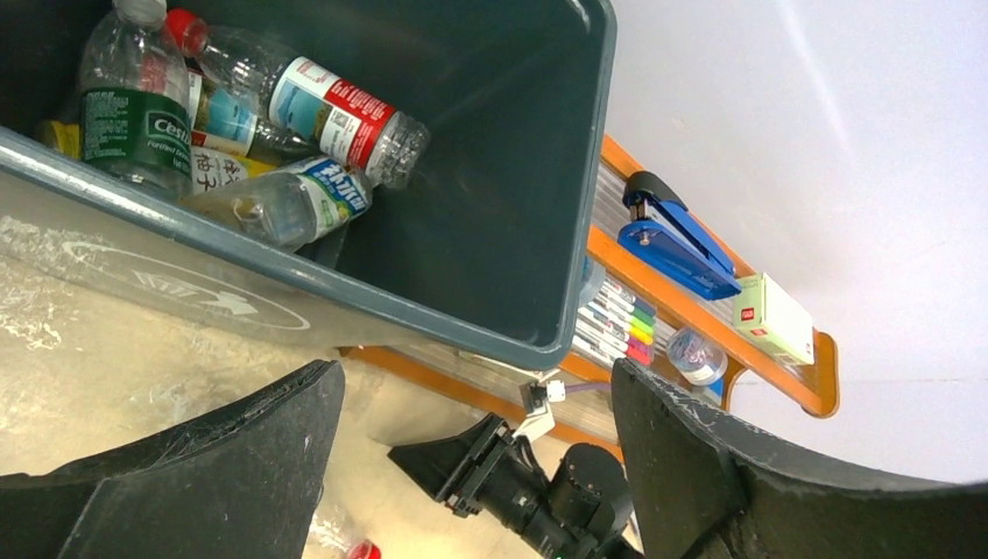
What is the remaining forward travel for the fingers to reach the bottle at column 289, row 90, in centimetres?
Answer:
approximately 30.2 cm
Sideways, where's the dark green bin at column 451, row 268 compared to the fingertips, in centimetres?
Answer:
2.9 cm to the left
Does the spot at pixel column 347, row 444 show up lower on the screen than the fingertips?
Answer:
yes
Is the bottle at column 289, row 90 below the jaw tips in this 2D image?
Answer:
no
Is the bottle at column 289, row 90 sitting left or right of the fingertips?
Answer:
left
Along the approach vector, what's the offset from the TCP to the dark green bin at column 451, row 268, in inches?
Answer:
approximately 6.8 in
